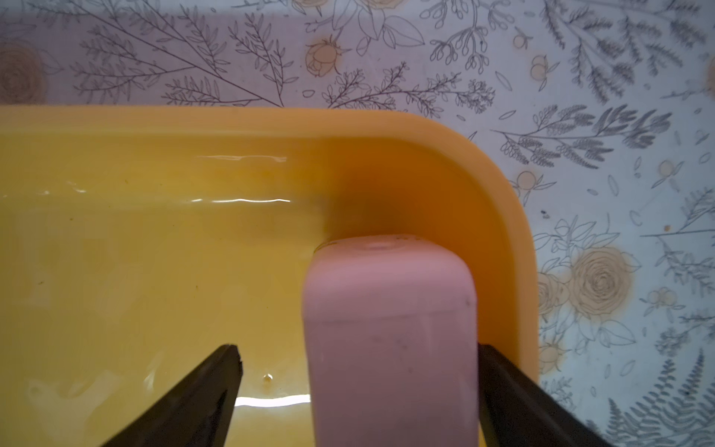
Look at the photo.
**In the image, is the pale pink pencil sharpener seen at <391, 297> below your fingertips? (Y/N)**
N.

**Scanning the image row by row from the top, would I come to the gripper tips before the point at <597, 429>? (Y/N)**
Y.

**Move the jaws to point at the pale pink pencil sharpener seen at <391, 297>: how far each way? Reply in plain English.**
Needs 1.0 cm to the right and 3.9 cm up to point at the pale pink pencil sharpener seen at <391, 297>.

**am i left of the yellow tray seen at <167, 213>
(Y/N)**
N

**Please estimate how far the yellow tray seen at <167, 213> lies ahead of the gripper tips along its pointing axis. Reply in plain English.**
6.6 cm along the approach axis.

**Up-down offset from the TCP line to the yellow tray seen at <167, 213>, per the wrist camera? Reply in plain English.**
Move 2.7 cm up.

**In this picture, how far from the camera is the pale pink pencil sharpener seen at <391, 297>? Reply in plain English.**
It's 7.0 cm away.

